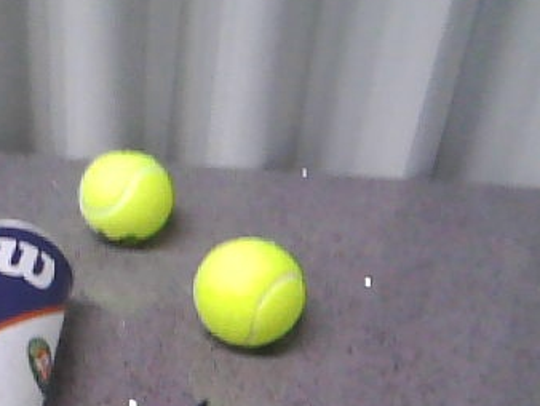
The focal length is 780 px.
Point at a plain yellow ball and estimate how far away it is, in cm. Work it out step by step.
Pixel: (246, 286)
Edge pixels: (194, 291), (304, 291)
Size in the image = 304 − 194 = 110 px
Real size ≈ 6.6 cm
Depth = focal length × real size / size in the image = 780 × 6.6 / 110 = 46.8 cm
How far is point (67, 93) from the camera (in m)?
0.666
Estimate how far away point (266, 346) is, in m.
0.489
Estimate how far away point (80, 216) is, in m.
0.606
